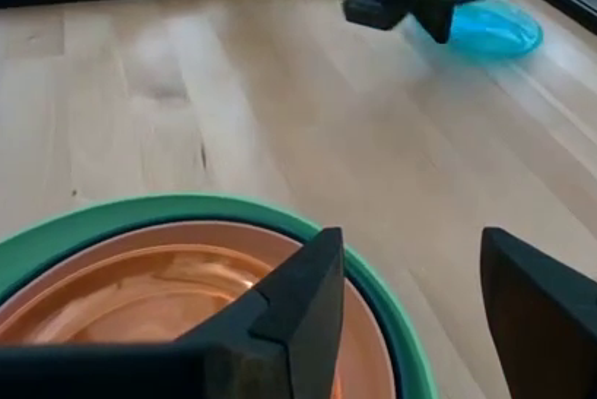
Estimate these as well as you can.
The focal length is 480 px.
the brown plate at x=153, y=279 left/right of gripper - Left
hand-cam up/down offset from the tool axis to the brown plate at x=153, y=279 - Down by 7.5 cm
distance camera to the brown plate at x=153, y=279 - 23.9 cm
